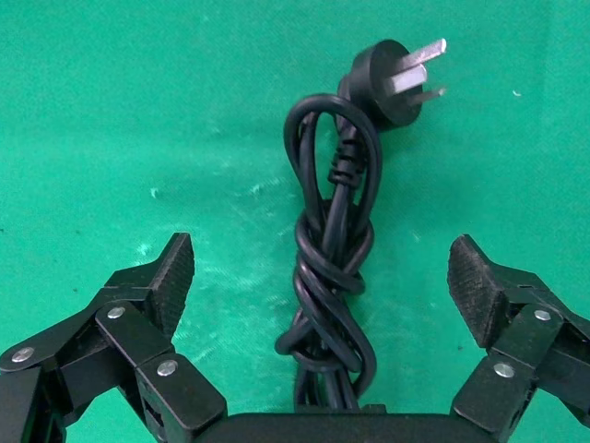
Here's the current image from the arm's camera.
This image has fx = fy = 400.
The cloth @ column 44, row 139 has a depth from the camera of 18 cm.
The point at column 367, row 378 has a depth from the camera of 16 cm.
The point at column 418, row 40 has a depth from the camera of 16 cm.
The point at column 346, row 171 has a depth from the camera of 15 cm.
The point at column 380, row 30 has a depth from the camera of 16 cm.
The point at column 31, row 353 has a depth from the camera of 10 cm.
